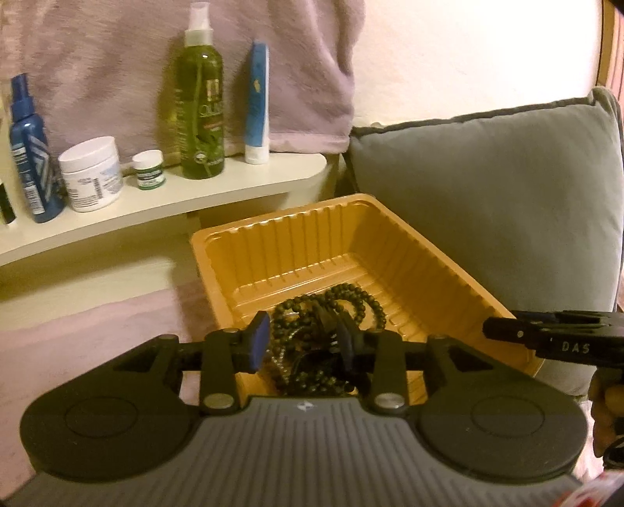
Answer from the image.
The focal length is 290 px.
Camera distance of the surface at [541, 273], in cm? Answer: 22.5 cm
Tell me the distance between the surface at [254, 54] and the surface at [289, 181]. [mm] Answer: 145 mm
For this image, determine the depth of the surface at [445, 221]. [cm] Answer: 28.4 cm
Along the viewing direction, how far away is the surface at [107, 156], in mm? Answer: 213 mm
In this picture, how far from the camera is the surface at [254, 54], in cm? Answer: 25.3 cm
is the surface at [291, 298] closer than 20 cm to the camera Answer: No
